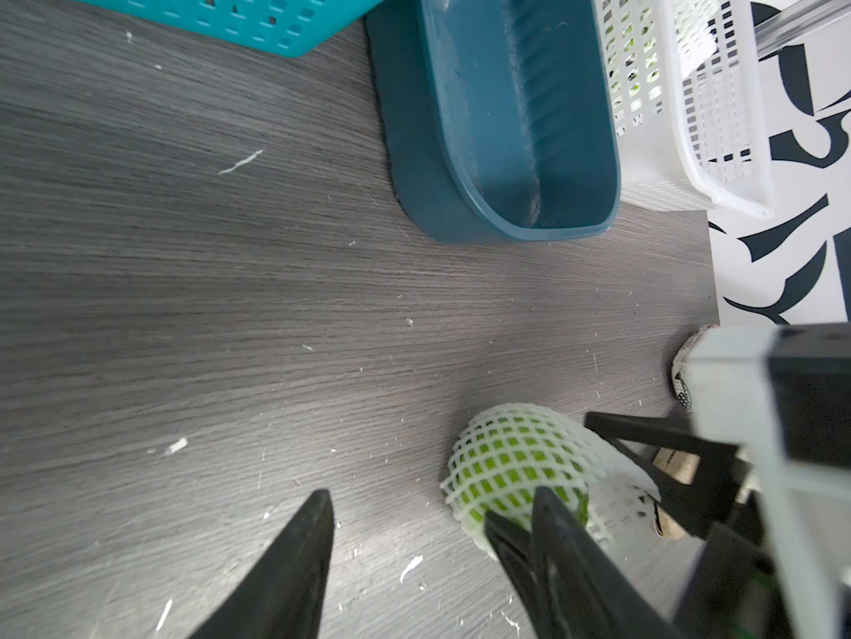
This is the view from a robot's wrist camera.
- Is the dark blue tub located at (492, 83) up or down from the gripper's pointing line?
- Go up.
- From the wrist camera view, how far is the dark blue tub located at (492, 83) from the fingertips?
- 279mm from the fingertips.
